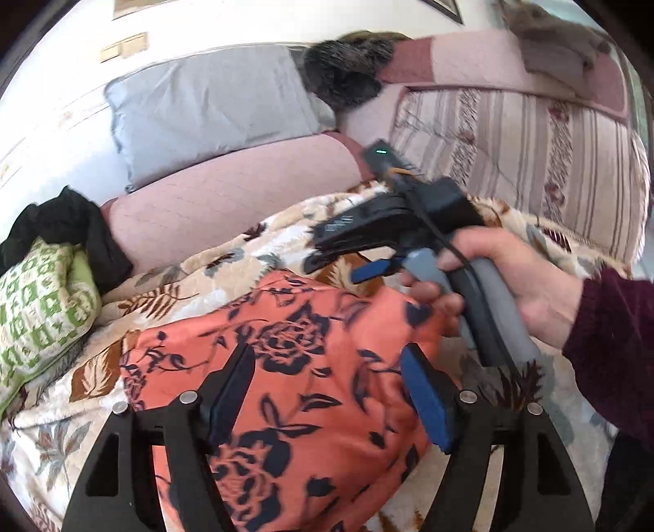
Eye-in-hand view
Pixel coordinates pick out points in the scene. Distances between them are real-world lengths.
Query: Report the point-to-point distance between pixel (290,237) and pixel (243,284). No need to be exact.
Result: They're about 0.15 m apart.
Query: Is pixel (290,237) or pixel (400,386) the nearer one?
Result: Pixel (400,386) is in front.
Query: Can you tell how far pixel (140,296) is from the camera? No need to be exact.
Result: It's roughly 0.38 m from the lens.
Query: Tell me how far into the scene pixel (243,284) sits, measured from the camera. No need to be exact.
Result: 0.38 m.
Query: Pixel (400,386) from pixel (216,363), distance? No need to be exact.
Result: Estimated: 0.15 m.
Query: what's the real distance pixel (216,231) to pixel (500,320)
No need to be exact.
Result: My estimate is 0.50 m.
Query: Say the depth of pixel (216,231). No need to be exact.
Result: It's about 0.47 m away.
